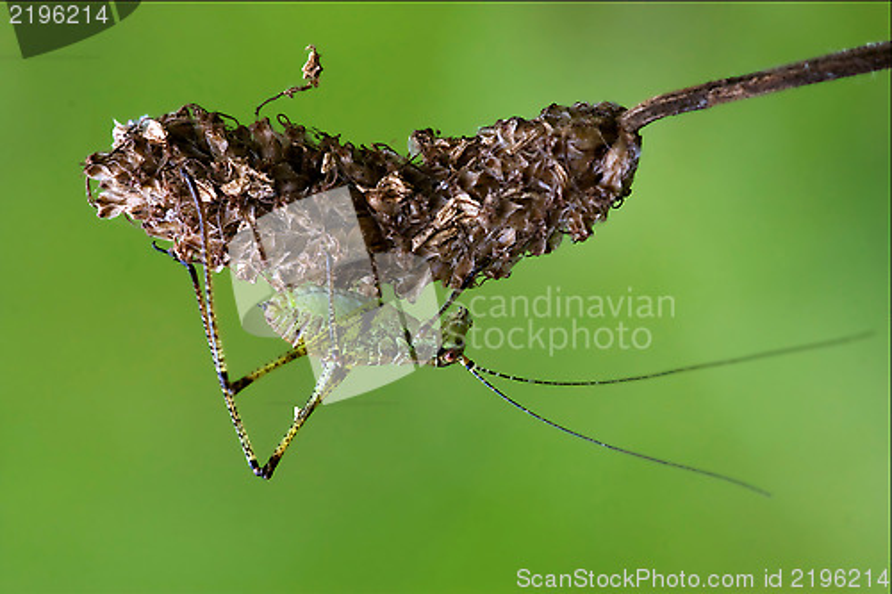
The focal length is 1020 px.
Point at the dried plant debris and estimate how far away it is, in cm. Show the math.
Pixel: (384, 184)
Edge pixels: (84, 168), (630, 184)
Size in pixels = √((630 − 84)² + (184 − 168)²) = 546 px
Real size ≈ 3.7 cm
Distance = focal length × real size / size in pixels = 1020 × 3.7 / 546 = 6.9 cm
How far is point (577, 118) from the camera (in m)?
0.068
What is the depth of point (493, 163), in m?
0.069
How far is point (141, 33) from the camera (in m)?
0.104
